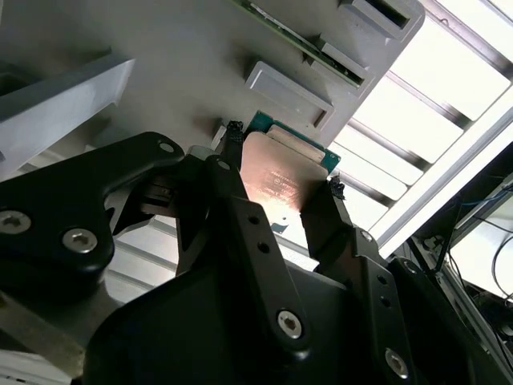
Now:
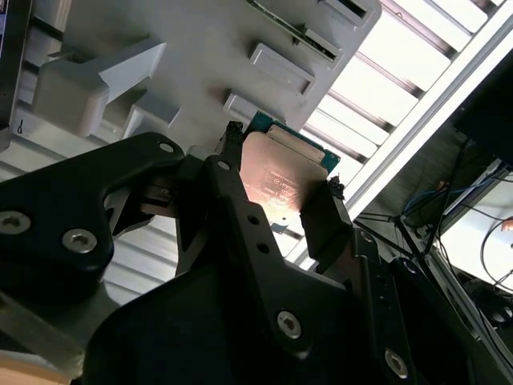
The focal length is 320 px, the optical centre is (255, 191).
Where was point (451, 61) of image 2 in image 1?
[510, 83]
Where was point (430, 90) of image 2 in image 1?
[480, 119]
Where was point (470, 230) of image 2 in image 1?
[481, 243]
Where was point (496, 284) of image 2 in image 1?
[508, 298]
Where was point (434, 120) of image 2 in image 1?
[481, 156]
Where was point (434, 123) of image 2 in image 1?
[482, 160]
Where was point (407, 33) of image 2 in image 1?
[456, 46]
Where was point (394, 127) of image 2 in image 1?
[430, 164]
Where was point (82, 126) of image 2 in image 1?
out of view
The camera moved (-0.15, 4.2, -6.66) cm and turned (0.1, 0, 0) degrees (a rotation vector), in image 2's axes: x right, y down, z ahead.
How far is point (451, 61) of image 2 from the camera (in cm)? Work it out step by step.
Same point in image 1: (510, 83)
Lens distortion: small
Corrected for the turn = (510, 83) rotated by (-0.1, 0, 0) degrees = (510, 84)
Parallax in x = 510 - 451 = 59 px
Pixels from centre = 510 - 255 = 255 px
Depth = (focal length × move right - pixels from centre × move ahead) / parallax = (320 × (-0.15) - 255 × (-6.66)) / 59 = (-48 - (-1698.3)) / 59 = 1650.3 / 59 = 28.0 cm
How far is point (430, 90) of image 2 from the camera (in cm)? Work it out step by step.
Same point in image 1: (480, 119)
Lens distortion: small
Corrected for the turn = (480, 119) rotated by (-0.1, 0, 0) degrees = (480, 120)
Parallax in x = 480 - 430 = 50 px
Pixels from centre = 480 - 255 = 225 px
Depth = (focal length × move right - pixels from centre × move ahead) / parallax = (320 × (-0.15) - 225 × (-6.66)) / 50 = (-48 - (-1498.5)) / 50 = 1450.5 / 50 = 29.0 cm
